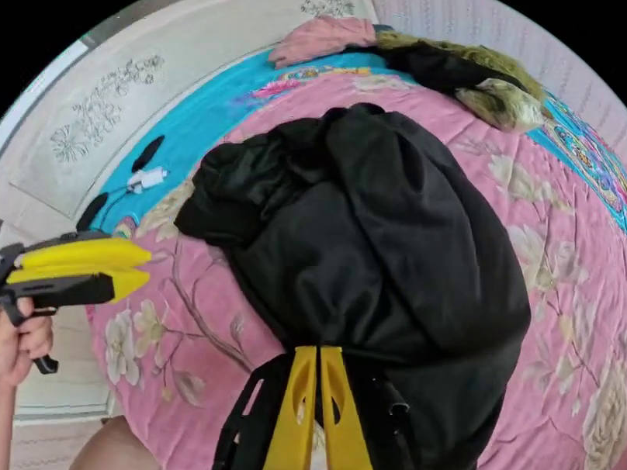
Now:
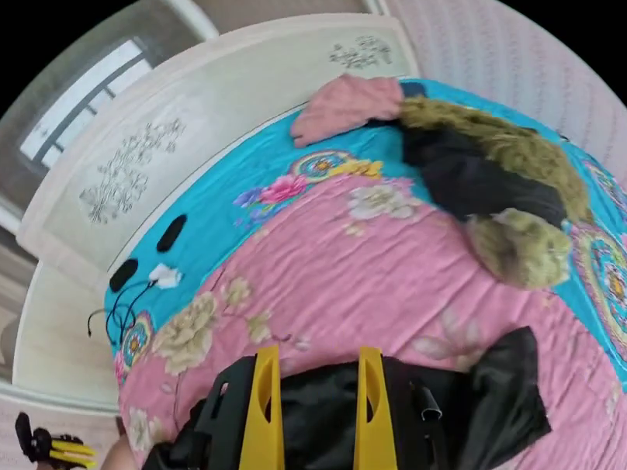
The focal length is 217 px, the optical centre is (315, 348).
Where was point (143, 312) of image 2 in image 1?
[122, 219]
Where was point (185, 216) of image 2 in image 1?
[163, 136]
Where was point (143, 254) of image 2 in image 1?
[114, 184]
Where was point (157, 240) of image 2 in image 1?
[132, 163]
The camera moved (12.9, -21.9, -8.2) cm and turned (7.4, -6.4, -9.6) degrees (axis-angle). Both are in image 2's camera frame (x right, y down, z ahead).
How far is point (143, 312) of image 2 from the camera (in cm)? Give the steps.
Match in image 1: (122, 219)
Lens distortion: too large to triangulate
Estimated depth ≈ 49.5 cm
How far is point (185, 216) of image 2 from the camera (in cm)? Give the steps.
Match in image 1: (163, 136)
Lens distortion: too large to triangulate
Estimated depth ≈ 56.7 cm
